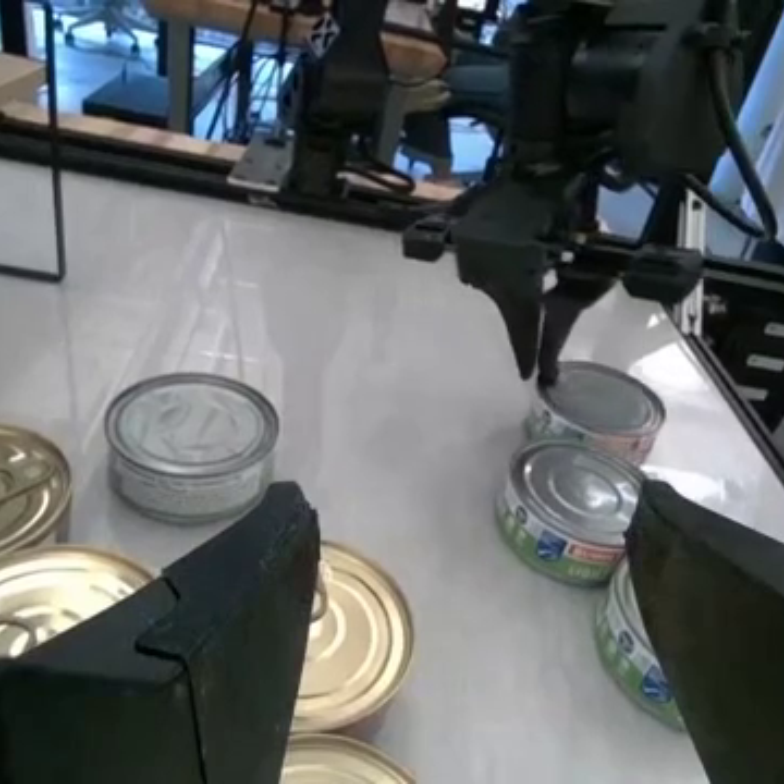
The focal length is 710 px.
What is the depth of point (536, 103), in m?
0.351
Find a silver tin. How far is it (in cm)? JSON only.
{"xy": [565, 504], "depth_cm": 36.9}
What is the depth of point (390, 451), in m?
0.429
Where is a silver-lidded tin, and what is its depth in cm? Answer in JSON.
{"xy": [192, 421], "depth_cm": 36.3}
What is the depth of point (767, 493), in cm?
47.5
